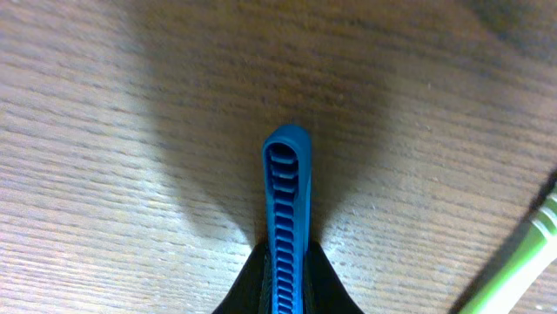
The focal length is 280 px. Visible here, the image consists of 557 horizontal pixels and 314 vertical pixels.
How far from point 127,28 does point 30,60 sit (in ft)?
0.084

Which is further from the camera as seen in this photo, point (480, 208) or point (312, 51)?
point (480, 208)

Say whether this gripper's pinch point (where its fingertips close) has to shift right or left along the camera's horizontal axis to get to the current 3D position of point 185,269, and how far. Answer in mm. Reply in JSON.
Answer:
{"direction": "left", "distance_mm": 33}

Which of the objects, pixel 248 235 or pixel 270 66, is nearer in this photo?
pixel 270 66

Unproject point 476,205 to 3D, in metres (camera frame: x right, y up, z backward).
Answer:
(0.060, -0.015, -0.087)

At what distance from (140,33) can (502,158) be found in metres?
0.099

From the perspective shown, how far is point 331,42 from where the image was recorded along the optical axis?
64 millimetres

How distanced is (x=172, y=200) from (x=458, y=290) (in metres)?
0.109

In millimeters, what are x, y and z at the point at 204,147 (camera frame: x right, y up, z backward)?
(-21, 3, -77)

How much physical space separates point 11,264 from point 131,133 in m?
0.076

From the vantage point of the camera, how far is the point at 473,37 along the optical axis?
0.207 ft

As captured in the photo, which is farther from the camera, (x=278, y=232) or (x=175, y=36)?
(x=278, y=232)

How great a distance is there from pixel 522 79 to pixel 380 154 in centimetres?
3.7

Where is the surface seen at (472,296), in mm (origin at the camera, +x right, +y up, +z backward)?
(74, -54, -108)

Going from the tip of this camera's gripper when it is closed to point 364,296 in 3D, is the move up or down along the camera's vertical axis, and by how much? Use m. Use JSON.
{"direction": "down", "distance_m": 0.020}

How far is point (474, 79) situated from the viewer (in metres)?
0.068

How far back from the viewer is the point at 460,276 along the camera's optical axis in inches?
4.03

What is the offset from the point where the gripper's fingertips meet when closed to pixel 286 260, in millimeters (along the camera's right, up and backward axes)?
(3, 2, 7)

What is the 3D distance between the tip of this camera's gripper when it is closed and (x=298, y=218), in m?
0.024

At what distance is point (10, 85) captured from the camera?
2.70 inches

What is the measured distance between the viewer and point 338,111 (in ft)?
0.235

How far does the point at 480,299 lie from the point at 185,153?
0.114 metres

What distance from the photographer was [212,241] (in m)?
0.094

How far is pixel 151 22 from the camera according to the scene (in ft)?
0.203

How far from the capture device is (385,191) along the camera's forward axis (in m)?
0.084
